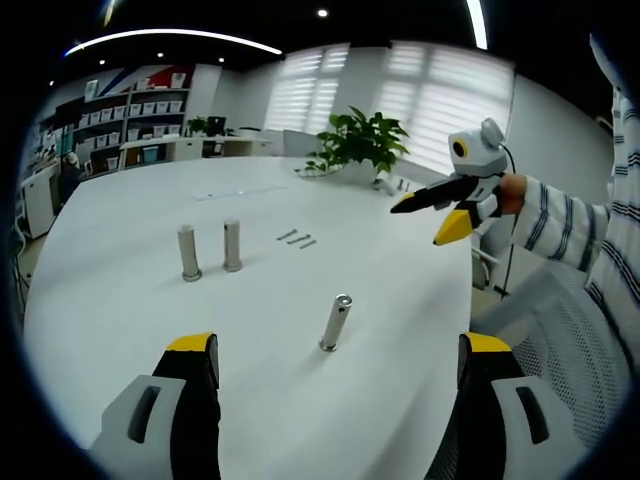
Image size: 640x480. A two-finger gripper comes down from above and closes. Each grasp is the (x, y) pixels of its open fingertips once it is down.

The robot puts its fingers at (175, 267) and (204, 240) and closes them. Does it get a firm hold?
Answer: Yes

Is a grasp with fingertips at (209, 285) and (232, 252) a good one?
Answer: No

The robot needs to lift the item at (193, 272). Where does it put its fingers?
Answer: [[178, 249], [199, 255]]

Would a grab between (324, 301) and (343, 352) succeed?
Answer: Yes

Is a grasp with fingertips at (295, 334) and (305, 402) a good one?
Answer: No

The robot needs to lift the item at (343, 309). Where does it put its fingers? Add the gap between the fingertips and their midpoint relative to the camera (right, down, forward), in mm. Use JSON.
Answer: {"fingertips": [[307, 320], [361, 327]], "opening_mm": 48, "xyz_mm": [1, 68, 174]}

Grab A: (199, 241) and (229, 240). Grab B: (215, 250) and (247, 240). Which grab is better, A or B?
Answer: B

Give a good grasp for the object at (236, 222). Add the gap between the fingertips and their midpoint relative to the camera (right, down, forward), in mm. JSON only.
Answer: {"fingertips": [[216, 245], [247, 244]], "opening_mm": 40, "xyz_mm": [-125, 0, 237]}

